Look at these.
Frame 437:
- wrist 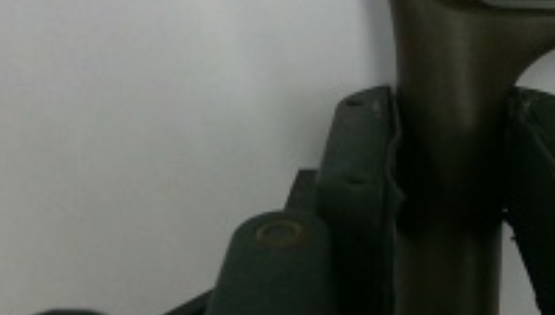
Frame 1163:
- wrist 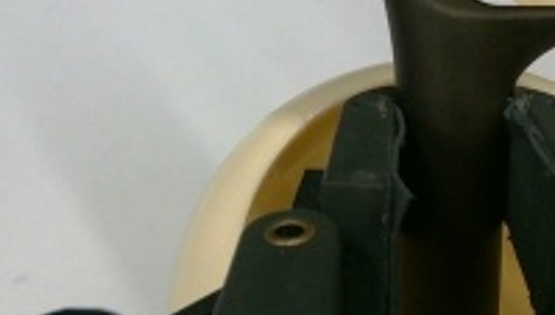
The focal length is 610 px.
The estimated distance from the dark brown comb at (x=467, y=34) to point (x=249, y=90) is 17 cm.
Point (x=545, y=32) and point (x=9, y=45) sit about 24 cm from each other.
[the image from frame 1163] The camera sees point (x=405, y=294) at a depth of 10 cm.
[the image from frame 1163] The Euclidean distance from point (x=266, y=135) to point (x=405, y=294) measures 4 cm.
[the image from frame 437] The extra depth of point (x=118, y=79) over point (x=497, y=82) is 3 cm.
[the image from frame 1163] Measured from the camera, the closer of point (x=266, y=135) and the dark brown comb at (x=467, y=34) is the dark brown comb at (x=467, y=34).
